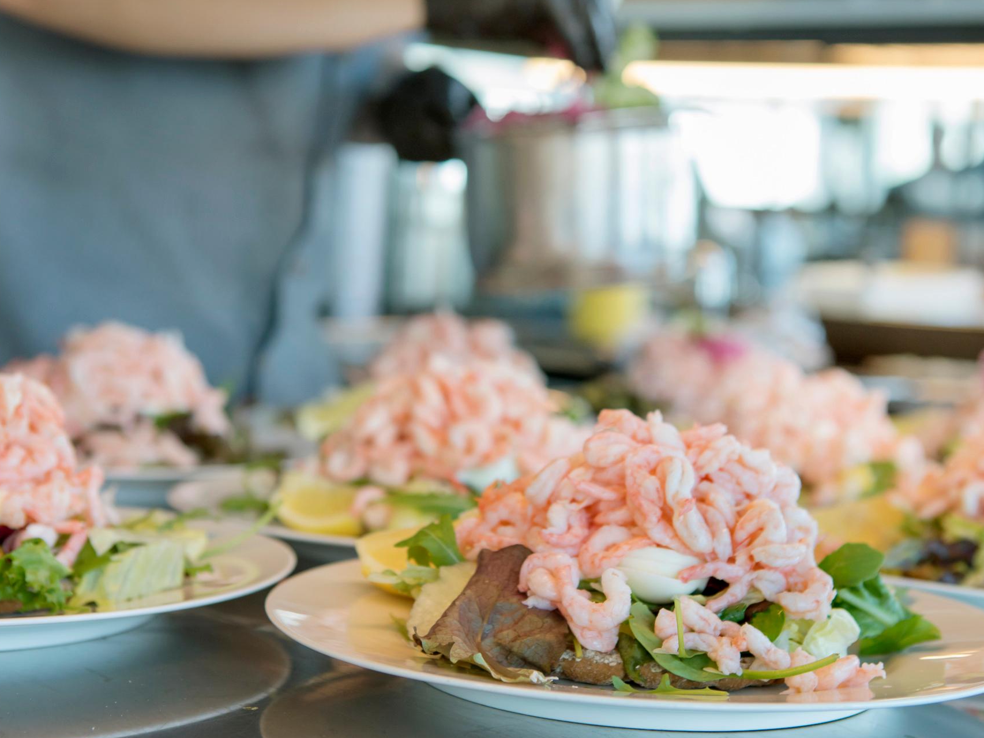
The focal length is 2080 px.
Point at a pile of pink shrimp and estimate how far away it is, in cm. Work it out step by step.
Position in the image: (670, 516)
Endpoints: (487, 490), (882, 670)
Size in pixels = sqrt((882 - 487)^2 + (670 - 490)^2) = 434 px
Physical size ≈ 16.4 cm
Distance = focal length * physical size / size in pixels = 2080 * 16.4 / 434 = 78.6 cm
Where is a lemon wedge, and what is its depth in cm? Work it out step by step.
Position in the image: (862, 523)
Endpoints: (813, 517), (901, 526)
Size in pixels = sqrt((901 - 813)^2 + (526 - 517)^2) = 88 px
Physical size ≈ 4.6 cm
Distance = focal length * physical size / size in pixels = 2080 * 4.6 / 88 = 108.7 cm
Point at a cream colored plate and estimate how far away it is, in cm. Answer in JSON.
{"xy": [907, 682], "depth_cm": 78.6}
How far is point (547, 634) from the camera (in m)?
0.770
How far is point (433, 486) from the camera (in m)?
0.996
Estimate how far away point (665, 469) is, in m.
0.781
